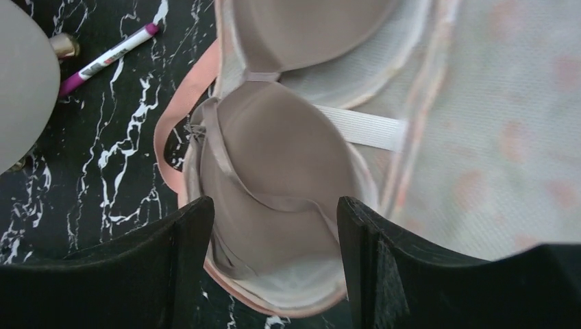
Q1. On which side, left or right, of the fingers is the pink strap seen at 199,79?
A1. left

Q2. From the tips of the fingers, how far forward along the approach axis is the pink strap seen at 199,79 (centimeters)?
A2. ~15.6 cm

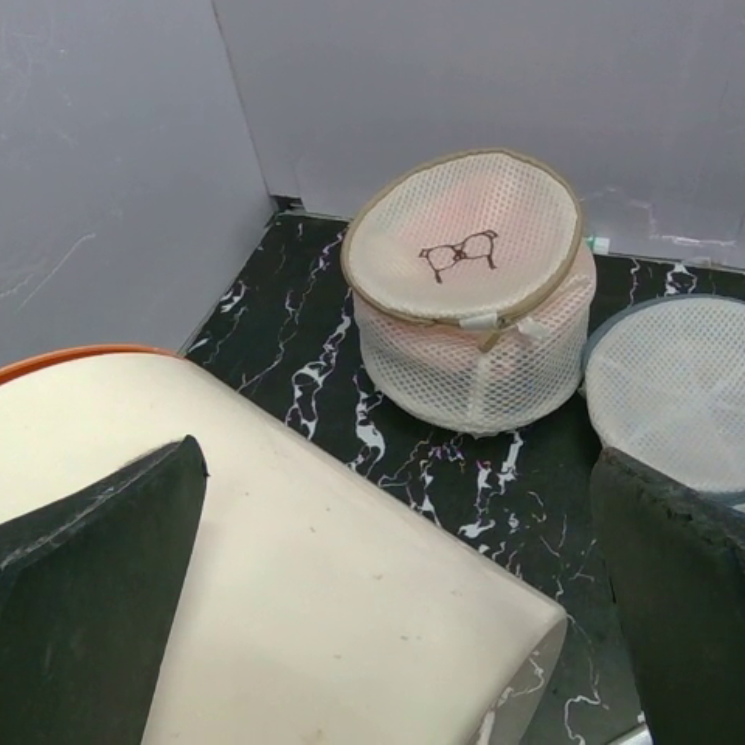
Q3. On which side, left or right, of the fingers is the laundry bag seen at 466,259?
A3. right

Q4. From the tips of the fingers, how far forward along the approach axis is the laundry bag seen at 466,259 (centimeters)?
A4. ~27.7 cm

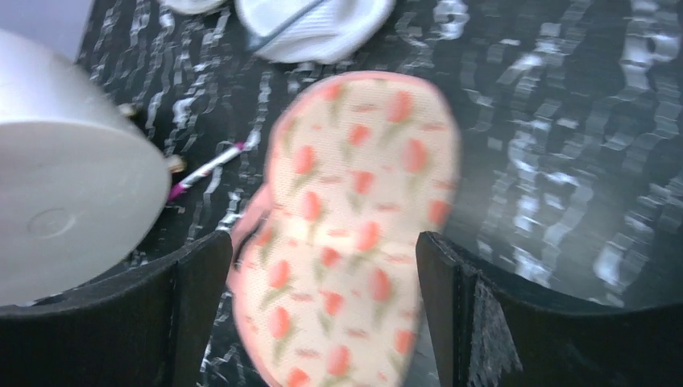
Q5. On which side, left or right, of the fingers is the purple-capped pen seen at 229,155?
A5. left

Q6. From the tips of the fingers, how far forward along the approach axis is the purple-capped pen seen at 229,155 (centimeters)?
A6. ~22.3 cm

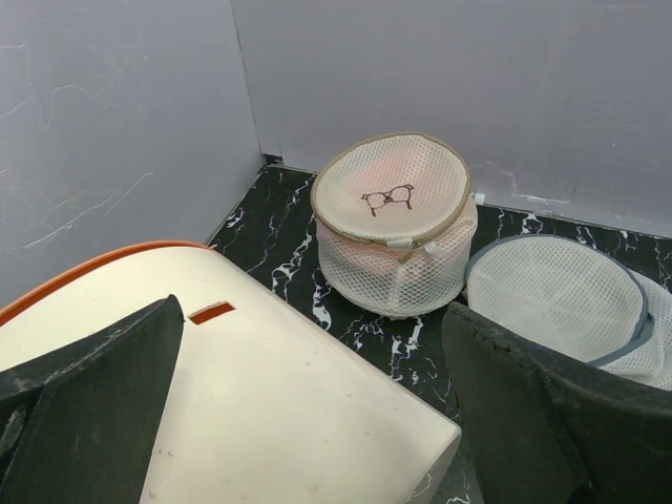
Q7. On which side, left or right, of the fingers is the laundry bag seen at 396,212?
A7. right

Q8. From the tips of the fingers, how far forward along the approach axis is the laundry bag seen at 396,212 (centimeters)?
A8. ~25.0 cm

